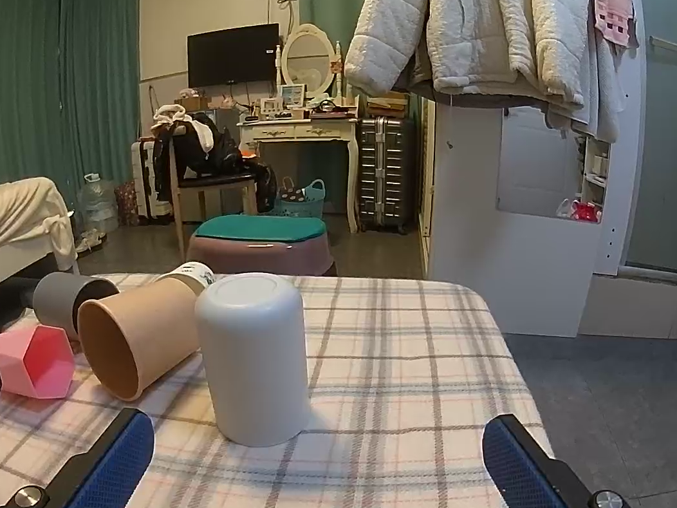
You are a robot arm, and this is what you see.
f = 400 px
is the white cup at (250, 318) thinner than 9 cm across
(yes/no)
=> yes
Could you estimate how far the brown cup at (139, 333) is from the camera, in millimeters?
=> The depth is 268 mm.
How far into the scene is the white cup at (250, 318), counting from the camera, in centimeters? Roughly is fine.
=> The depth is 22 cm.
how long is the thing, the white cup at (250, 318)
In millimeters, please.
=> That's around 115 mm.
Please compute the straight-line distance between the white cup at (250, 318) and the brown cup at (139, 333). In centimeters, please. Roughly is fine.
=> They're about 11 cm apart.
